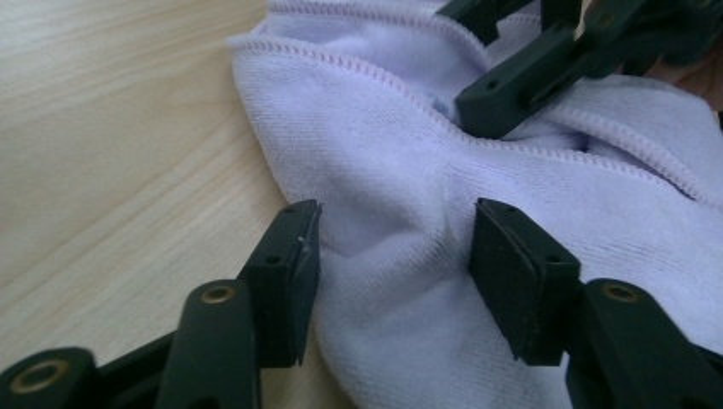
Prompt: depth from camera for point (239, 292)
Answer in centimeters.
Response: 6.6

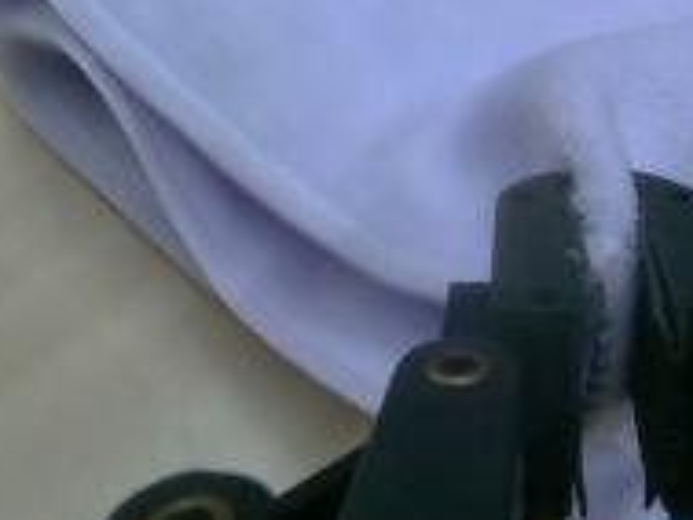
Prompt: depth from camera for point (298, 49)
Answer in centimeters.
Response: 19.6

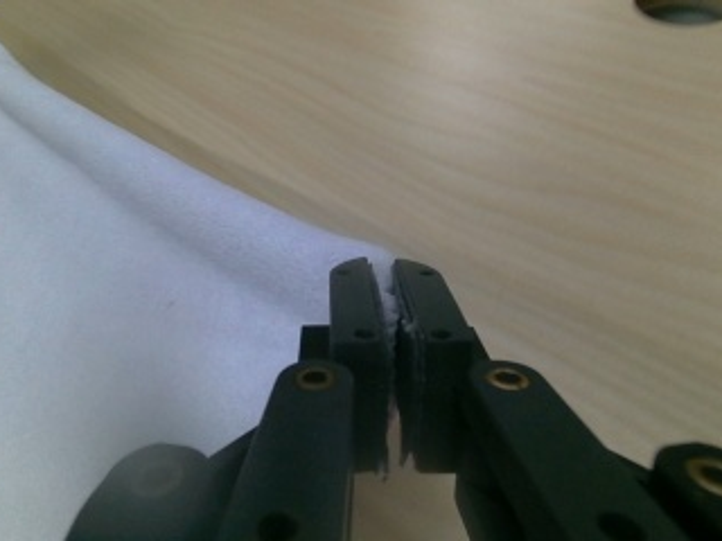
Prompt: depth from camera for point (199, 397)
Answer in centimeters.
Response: 17.3

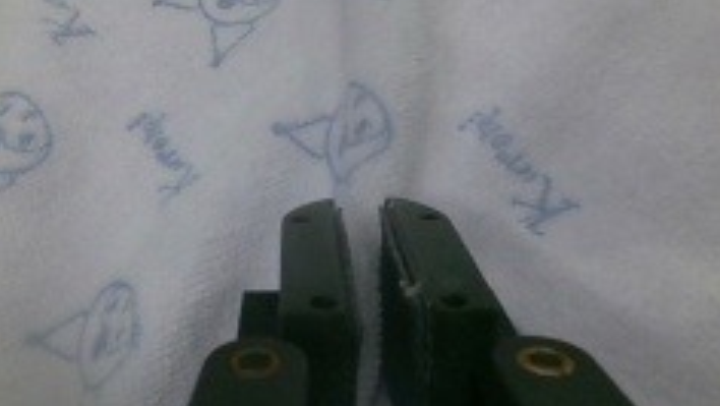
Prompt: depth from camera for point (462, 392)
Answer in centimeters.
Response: 7.8

